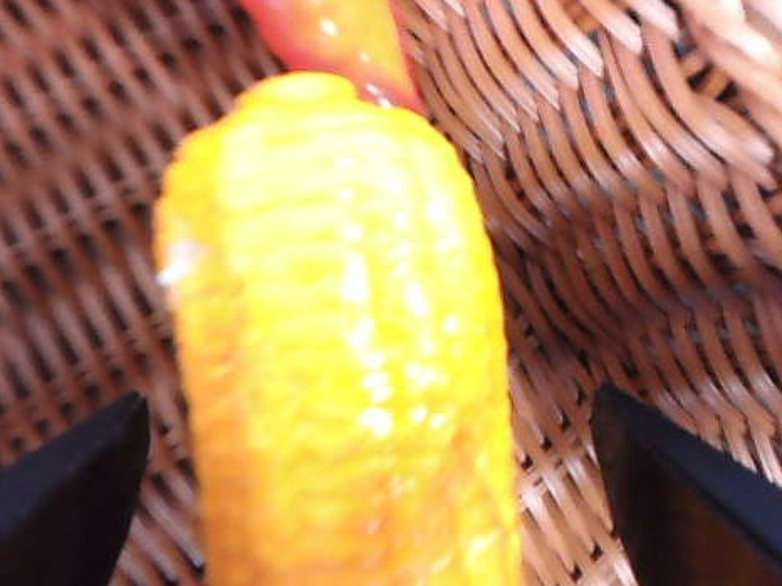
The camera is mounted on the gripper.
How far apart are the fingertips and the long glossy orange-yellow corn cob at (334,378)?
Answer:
around 1.2 in
